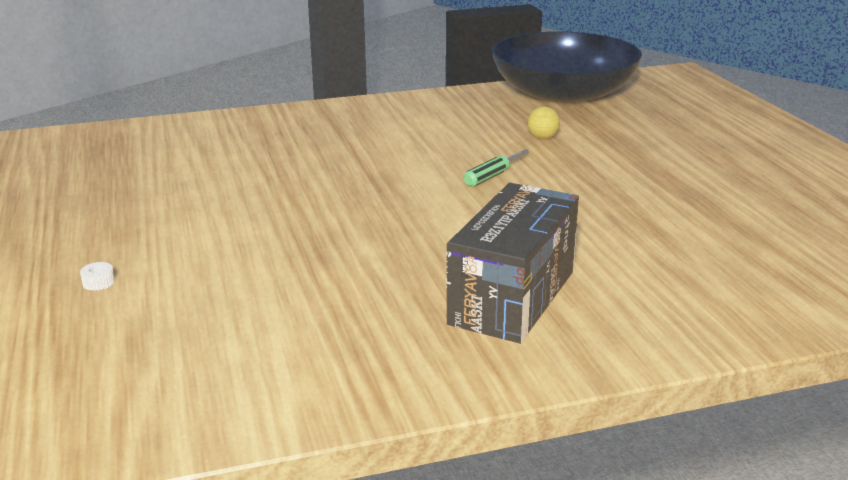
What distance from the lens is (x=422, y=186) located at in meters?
1.01

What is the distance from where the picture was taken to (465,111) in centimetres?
122.0

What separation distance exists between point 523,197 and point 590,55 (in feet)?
1.94

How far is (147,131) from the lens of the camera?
45.79 inches

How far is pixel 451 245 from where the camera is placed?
2.405 ft

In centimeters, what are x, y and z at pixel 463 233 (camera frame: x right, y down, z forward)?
(3.1, -0.5, 74.7)

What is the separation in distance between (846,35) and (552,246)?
3.68 metres

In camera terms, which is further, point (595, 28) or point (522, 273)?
point (595, 28)

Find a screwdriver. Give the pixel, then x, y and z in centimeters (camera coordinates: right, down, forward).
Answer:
(490,169), at (7.1, -7.5, 101.7)

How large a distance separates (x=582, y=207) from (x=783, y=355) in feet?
0.95

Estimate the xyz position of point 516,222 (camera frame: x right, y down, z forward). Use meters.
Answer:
(0.074, -0.014, 0.763)

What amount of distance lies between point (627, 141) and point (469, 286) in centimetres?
45.9

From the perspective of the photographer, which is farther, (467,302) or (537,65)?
(537,65)

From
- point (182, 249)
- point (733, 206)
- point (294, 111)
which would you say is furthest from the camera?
point (294, 111)

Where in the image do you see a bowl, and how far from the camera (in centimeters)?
(566, 58), 134.4 centimeters

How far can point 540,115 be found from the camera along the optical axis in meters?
1.11

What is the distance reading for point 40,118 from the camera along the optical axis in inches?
149.01

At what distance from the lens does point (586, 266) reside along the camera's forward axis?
854mm

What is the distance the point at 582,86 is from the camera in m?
1.19
